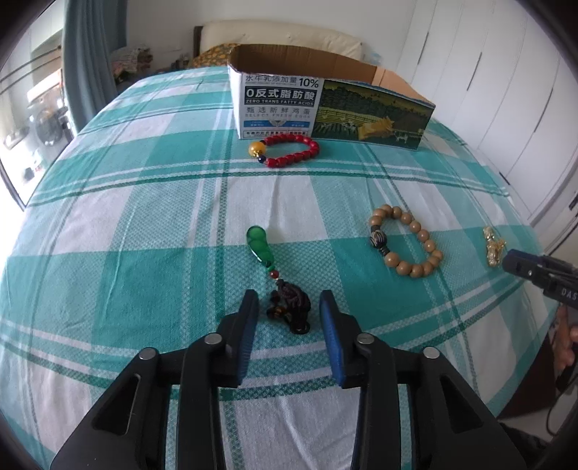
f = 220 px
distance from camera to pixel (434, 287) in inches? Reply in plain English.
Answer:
About 5.8in.
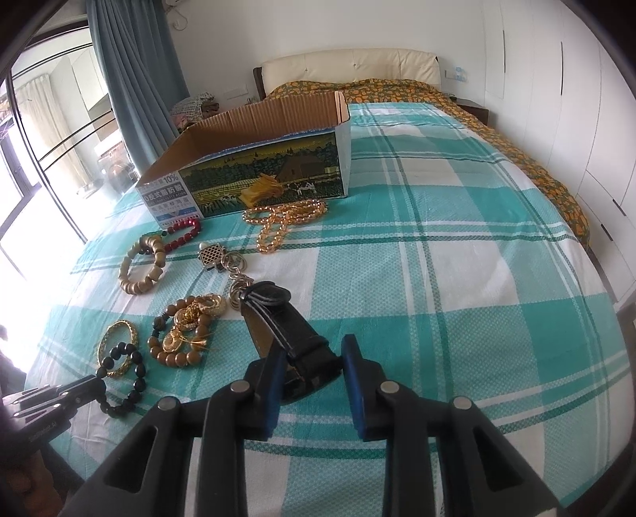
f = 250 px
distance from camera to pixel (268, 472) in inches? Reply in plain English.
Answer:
About 4.4in.
